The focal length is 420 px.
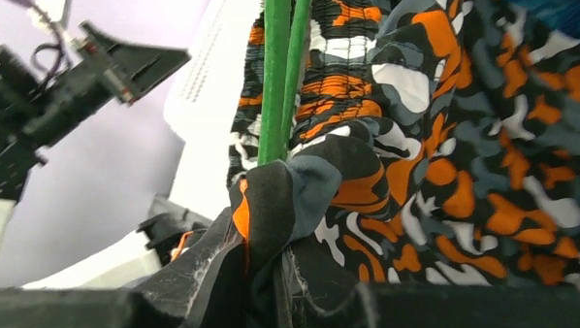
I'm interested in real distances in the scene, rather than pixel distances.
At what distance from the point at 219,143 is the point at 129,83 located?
1.251 ft

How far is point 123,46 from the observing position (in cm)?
46.9

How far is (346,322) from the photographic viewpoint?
1.63 inches

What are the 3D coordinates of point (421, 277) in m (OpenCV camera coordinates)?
(0.077, 0.067, 0.253)

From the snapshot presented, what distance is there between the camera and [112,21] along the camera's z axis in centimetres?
82.2

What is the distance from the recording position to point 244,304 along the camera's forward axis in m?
0.099

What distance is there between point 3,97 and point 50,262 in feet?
1.646

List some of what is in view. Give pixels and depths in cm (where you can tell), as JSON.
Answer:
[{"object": "fabric", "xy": [295, 190], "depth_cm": 10.5}, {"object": "green hanger", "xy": [281, 45]}]

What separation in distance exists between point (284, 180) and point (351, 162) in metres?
0.028

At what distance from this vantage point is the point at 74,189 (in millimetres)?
832

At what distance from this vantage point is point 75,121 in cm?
49.7

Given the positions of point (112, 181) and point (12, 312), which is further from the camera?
point (112, 181)

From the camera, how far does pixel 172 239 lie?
2.123ft

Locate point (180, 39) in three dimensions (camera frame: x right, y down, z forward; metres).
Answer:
(-0.248, -0.283, 0.931)

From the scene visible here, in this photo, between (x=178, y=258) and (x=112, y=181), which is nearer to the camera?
(x=178, y=258)

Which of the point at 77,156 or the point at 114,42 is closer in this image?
the point at 114,42

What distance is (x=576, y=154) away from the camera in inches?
11.16

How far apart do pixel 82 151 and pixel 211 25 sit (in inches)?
15.54
